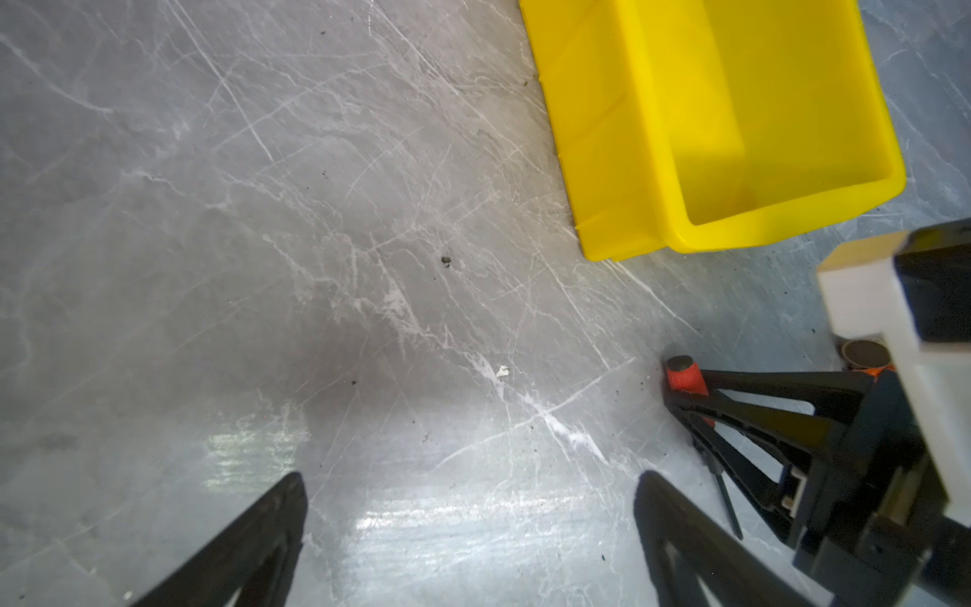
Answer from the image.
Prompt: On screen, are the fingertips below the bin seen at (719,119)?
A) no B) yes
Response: B

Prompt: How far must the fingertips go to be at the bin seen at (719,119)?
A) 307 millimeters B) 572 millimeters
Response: A

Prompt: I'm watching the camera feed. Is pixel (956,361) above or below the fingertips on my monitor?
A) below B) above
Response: B

